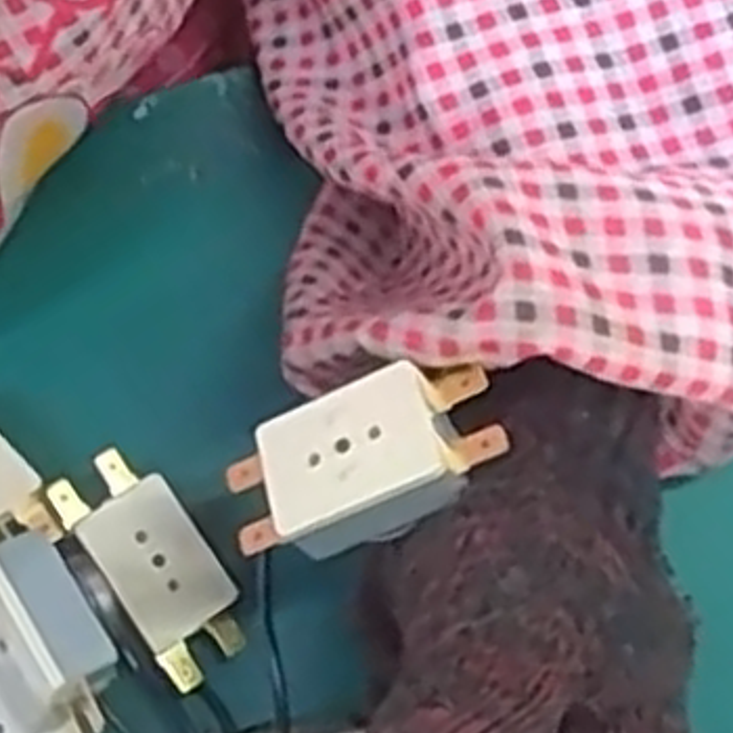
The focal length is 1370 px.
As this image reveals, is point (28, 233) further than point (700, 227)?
Yes

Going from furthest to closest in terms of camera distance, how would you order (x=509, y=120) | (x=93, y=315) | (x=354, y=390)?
(x=93, y=315)
(x=509, y=120)
(x=354, y=390)

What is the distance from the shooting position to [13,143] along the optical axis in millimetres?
309

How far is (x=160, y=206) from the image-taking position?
14.99 inches

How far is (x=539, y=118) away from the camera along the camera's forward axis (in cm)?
33.2

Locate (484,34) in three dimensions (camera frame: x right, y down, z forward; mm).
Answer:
(29, -82, 339)

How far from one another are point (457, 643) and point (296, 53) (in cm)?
18.4

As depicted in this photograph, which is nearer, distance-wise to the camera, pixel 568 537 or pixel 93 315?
pixel 568 537

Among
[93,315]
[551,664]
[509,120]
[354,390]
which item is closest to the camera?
[551,664]

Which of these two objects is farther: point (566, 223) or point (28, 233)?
point (28, 233)

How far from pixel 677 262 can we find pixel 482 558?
0.076m

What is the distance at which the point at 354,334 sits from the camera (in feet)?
0.959

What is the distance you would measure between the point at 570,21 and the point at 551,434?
10.9cm

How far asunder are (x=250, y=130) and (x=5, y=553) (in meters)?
0.144

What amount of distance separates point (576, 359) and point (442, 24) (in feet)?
0.341

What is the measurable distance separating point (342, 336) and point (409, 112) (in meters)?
0.081

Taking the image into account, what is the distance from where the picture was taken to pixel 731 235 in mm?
298

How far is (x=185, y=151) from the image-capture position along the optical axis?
38.6 cm

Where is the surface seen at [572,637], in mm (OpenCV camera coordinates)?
(38, 51, 264)

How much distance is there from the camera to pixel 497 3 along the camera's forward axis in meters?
0.340

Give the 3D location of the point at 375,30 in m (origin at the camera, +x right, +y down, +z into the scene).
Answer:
(0.003, -0.087, 0.353)

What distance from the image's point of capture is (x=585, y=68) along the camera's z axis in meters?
0.339

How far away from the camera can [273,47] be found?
0.379 m
